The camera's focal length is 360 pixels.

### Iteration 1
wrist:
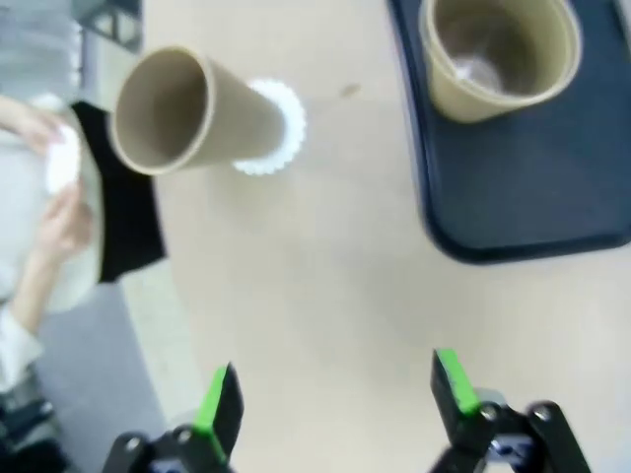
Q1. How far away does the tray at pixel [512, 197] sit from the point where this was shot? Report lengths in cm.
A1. Approximately 29.8 centimeters.

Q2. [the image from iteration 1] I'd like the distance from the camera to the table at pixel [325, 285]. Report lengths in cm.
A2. Approximately 36.5 centimeters.


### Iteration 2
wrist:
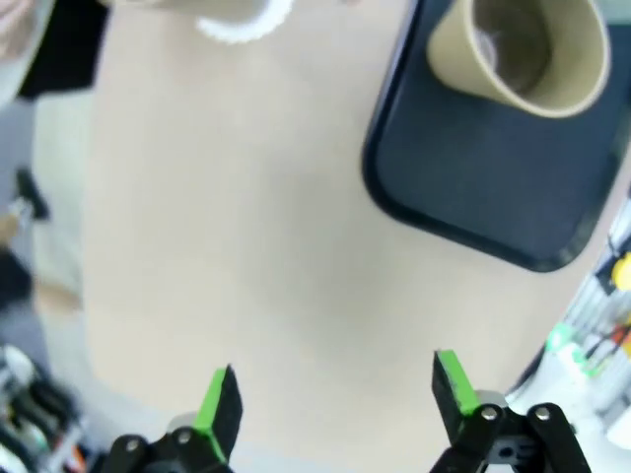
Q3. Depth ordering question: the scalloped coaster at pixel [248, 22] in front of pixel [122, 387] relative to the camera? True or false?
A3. True.


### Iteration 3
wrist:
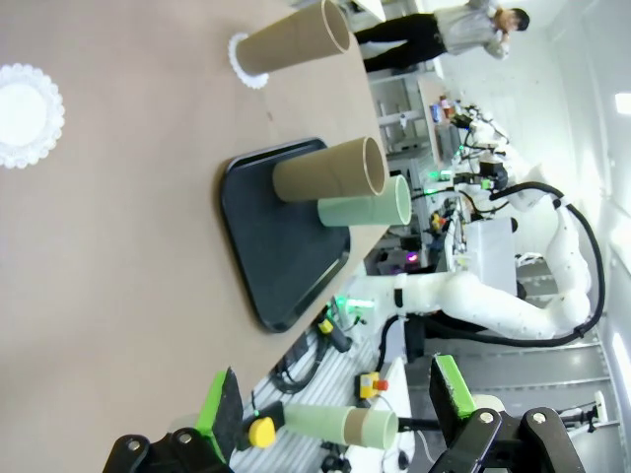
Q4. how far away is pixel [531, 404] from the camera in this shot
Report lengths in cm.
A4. Approximately 277.3 centimeters.

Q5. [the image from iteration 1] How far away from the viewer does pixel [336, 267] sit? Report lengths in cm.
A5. Approximately 35.8 centimeters.

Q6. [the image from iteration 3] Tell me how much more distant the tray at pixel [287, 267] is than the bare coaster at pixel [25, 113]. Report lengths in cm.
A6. Approximately 34.4 centimeters.

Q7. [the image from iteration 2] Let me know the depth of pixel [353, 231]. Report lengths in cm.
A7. Approximately 34.8 centimeters.

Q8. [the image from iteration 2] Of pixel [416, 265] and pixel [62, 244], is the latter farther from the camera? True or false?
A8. True.

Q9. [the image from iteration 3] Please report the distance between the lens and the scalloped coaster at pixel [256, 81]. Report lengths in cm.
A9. Approximately 53.0 centimeters.

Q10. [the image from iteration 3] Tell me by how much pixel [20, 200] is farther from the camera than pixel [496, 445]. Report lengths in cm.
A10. Approximately 14.5 centimeters.

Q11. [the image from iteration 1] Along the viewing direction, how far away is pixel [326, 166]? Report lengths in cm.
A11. Approximately 34.0 centimeters.

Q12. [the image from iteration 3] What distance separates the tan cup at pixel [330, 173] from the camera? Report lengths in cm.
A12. Approximately 49.2 centimeters.

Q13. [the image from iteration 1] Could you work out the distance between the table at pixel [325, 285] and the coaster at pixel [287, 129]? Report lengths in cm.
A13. Approximately 16.2 centimeters.

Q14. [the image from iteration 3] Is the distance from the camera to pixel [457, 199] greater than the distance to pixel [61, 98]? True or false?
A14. True.

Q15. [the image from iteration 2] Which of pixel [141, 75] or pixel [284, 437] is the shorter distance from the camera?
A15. Pixel [141, 75].

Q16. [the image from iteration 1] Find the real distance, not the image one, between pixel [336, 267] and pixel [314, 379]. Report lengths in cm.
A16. Approximately 13.9 centimeters.

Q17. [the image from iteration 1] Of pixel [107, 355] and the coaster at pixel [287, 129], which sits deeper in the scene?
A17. Pixel [107, 355].

